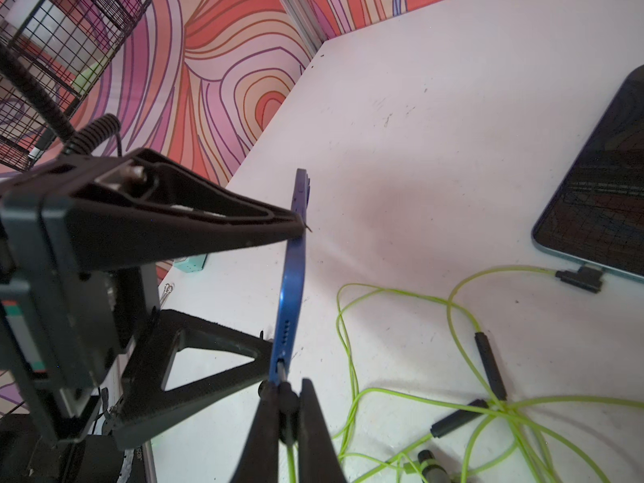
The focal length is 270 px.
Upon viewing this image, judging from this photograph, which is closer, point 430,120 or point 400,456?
point 400,456

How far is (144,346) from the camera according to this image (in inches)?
5.42

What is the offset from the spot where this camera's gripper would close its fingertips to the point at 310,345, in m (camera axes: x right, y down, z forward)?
(-0.002, 0.046, 0.175)

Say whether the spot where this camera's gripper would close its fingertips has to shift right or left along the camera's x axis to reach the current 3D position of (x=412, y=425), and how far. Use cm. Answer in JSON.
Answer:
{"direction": "right", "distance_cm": 7.2}

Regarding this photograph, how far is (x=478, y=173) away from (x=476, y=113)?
0.243 feet

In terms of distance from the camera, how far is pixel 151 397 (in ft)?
0.387

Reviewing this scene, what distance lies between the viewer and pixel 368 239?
0.954ft

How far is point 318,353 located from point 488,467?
5.43 inches

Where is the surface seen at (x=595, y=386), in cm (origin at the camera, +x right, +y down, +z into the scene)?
(14.7, 7.3, 16.5)

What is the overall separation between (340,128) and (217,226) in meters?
0.371

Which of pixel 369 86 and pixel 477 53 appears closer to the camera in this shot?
pixel 477 53

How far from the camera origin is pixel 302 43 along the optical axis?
2.087ft

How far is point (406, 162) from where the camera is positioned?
1.028 feet

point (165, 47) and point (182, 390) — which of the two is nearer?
point (182, 390)

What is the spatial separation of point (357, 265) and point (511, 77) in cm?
23.0

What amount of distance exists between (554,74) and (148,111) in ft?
1.950

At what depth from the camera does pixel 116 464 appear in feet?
0.999

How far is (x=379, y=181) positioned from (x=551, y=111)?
0.491ft

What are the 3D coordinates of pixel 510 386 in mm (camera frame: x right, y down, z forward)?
(115, 84, 182)

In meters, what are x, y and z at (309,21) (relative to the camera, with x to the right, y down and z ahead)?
(-0.031, -0.470, 0.618)

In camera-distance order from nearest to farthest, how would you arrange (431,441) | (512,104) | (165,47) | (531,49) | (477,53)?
(431,441)
(512,104)
(531,49)
(477,53)
(165,47)

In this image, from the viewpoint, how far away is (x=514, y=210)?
0.229 meters

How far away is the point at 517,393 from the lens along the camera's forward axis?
0.179 metres

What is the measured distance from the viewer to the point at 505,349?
192mm

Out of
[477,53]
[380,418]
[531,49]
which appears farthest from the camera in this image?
[477,53]

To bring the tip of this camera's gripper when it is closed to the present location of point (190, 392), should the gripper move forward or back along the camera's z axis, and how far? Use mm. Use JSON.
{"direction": "forward", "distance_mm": 29}

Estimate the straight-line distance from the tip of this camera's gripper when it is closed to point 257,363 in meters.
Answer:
0.053
